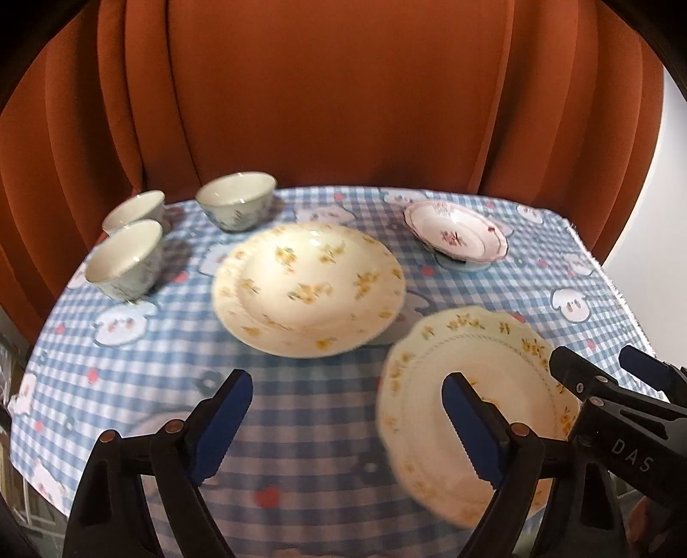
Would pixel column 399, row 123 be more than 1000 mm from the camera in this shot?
No

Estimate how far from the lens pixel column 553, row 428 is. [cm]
17.8 cm, roughly.

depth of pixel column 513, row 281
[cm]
The depth is 35.1 cm.

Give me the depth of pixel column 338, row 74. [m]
Pixel column 338, row 74 sits about 0.321 m away.

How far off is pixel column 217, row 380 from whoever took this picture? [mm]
It's 222 mm away.

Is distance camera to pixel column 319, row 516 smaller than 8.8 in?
Yes

